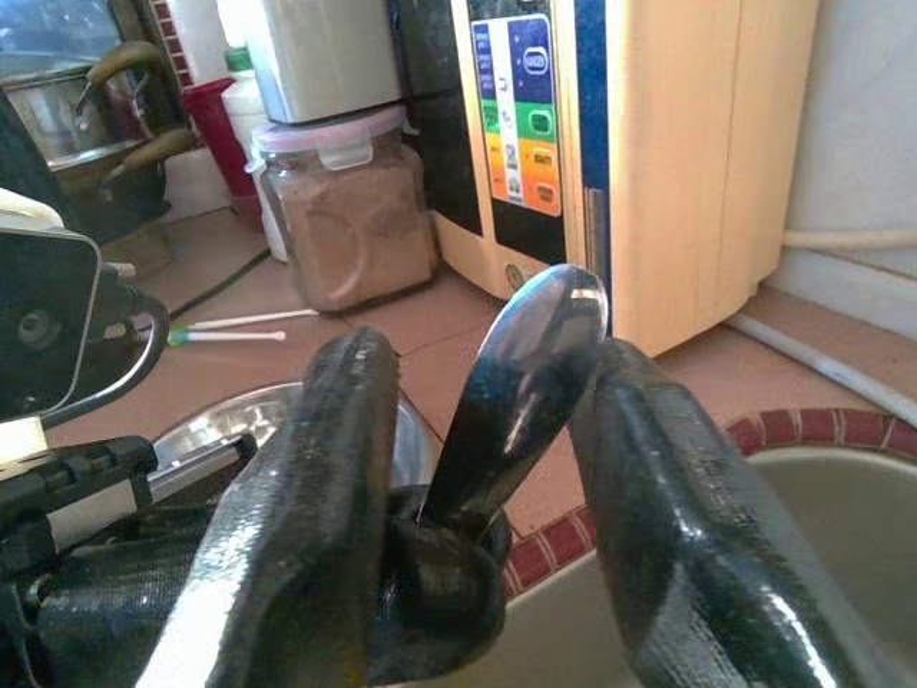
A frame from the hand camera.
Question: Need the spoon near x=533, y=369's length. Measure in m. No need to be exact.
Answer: 0.05

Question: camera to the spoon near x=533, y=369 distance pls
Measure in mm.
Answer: 80

